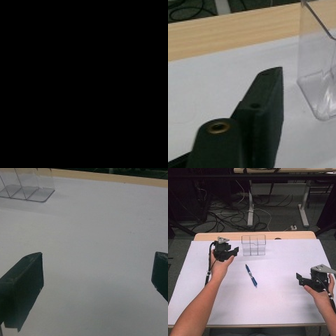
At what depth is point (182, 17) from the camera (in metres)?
1.449

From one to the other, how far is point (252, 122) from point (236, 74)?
0.668 feet

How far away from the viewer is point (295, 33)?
0.347 meters

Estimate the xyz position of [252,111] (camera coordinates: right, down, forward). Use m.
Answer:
(0.001, 0.009, 0.079)

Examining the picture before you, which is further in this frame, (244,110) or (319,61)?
(319,61)

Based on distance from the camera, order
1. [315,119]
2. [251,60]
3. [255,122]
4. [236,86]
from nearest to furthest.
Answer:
[255,122]
[315,119]
[236,86]
[251,60]

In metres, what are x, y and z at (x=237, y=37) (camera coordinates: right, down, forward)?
(-0.017, -0.062, 0.349)

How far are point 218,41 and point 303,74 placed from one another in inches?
6.02

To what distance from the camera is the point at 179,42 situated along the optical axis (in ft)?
1.155

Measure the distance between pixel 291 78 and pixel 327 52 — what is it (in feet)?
0.345

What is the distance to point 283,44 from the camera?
0.304 m

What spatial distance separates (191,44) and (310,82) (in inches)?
7.39

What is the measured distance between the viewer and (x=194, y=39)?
0.354 metres

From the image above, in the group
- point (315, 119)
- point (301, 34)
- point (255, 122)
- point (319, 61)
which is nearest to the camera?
point (255, 122)

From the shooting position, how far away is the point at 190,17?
1447mm

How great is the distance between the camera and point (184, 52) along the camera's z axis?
1.112 feet

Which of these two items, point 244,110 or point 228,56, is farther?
point 228,56

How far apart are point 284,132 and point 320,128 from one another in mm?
34

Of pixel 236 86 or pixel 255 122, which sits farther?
pixel 236 86

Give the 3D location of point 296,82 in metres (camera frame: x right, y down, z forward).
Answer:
(0.048, -0.002, 0.264)

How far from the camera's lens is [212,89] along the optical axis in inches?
10.68

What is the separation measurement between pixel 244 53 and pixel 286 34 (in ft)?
0.263

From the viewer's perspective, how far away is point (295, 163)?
0.209 m
